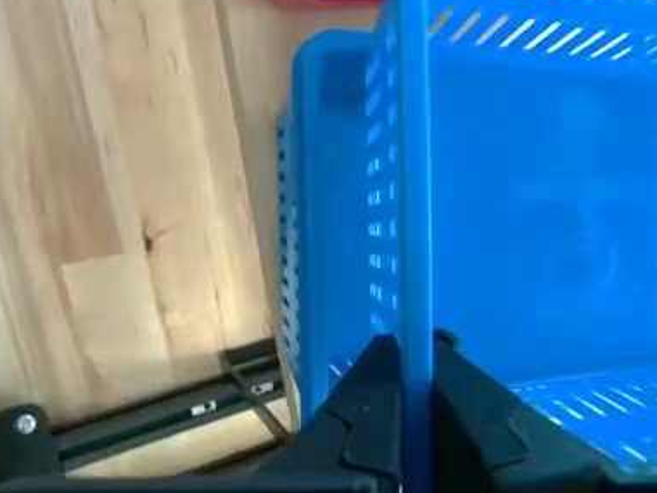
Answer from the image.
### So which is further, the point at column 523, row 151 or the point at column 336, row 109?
the point at column 523, row 151

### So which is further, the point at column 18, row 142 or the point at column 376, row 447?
the point at column 18, row 142

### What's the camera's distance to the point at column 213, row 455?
about 35.9 centimetres

